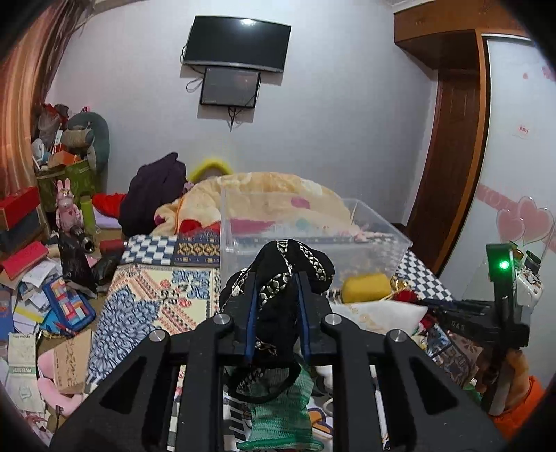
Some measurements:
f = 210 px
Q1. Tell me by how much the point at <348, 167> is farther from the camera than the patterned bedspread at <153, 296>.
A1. Roughly 162 centimetres

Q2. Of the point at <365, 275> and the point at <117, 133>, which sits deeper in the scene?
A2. The point at <117, 133>

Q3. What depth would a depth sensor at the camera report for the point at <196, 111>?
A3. Roughly 132 centimetres

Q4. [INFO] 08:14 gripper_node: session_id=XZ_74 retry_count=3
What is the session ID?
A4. XZ_74

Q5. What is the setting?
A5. It is a cluttered bedroom with a bed covered in a patterned spread.

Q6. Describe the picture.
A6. Dark gripper fingers reach over a patterned bed holding a large clear plastic bin, a dark bundle and a yellow block, with cluttered belongings on the left and two black screens on the wall.

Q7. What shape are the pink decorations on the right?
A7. Heart-shaped.

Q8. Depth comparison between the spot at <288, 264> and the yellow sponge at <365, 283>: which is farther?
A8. The yellow sponge

